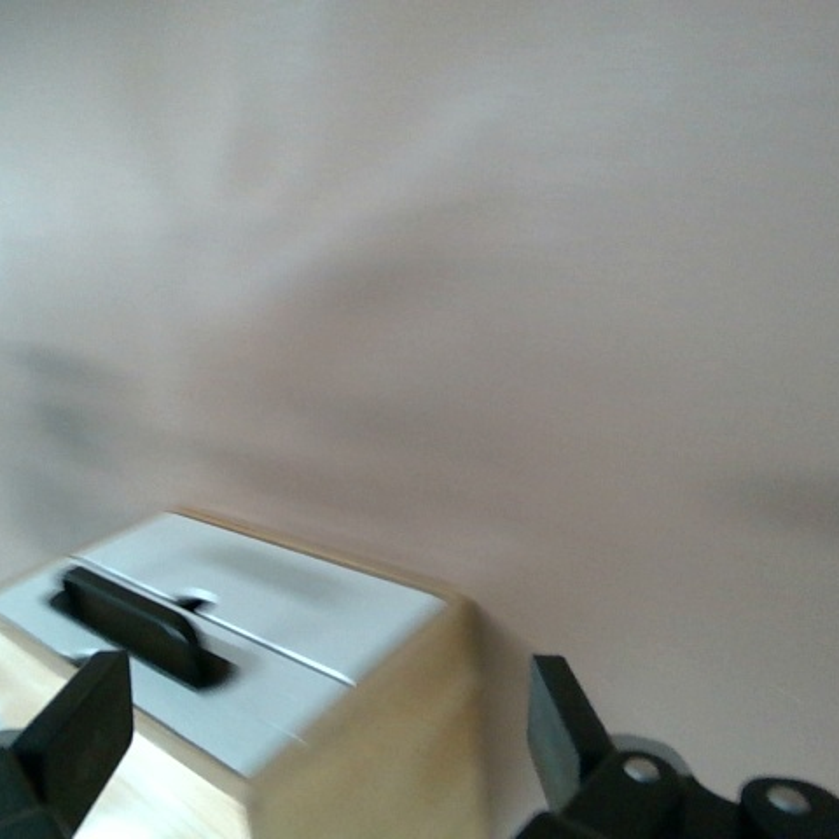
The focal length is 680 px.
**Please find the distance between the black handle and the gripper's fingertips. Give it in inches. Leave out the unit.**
12.0

